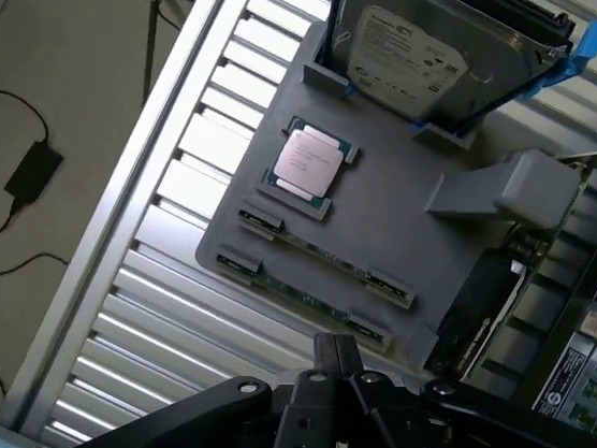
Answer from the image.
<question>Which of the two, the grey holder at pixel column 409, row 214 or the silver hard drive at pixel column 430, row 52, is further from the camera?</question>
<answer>grey holder</answer>
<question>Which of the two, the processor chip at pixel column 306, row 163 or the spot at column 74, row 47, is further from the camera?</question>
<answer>spot at column 74, row 47</answer>
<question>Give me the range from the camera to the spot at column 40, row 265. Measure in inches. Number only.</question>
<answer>49.2</answer>
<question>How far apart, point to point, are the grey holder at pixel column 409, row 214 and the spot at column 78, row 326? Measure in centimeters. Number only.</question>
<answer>27.9</answer>
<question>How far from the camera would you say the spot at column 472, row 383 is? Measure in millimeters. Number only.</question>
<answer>341</answer>
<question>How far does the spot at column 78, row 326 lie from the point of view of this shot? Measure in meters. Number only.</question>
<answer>0.341</answer>
